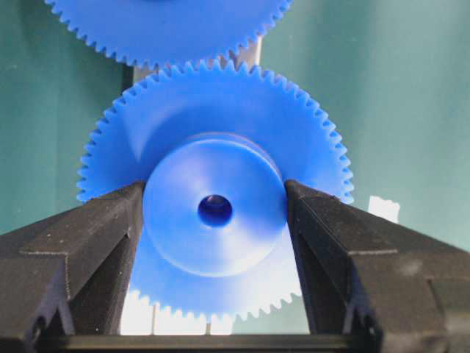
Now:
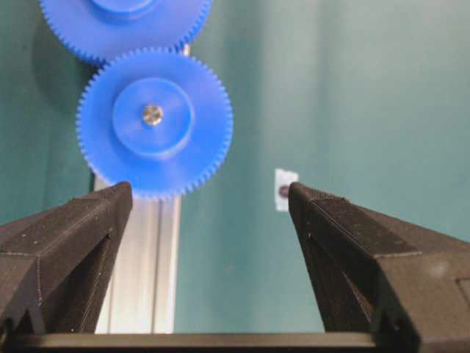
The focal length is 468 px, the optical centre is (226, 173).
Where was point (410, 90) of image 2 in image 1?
out of view
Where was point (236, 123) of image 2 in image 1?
hidden
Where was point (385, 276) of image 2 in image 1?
on the gripper
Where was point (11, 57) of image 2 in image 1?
out of view
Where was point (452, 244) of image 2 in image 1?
on the gripper
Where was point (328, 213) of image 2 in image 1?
on the gripper
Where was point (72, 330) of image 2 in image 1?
on the gripper
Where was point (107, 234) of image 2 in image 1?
on the gripper
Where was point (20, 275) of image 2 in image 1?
on the gripper
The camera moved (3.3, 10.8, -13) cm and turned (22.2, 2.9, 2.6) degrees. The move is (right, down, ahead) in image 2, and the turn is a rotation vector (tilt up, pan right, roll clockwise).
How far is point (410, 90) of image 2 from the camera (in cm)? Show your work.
Match in image 1: out of view, so can't triangulate
Estimated depth ~ 40.0 cm
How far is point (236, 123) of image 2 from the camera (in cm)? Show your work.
Match in image 1: hidden, so can't triangulate
Estimated depth ~ 38.3 cm
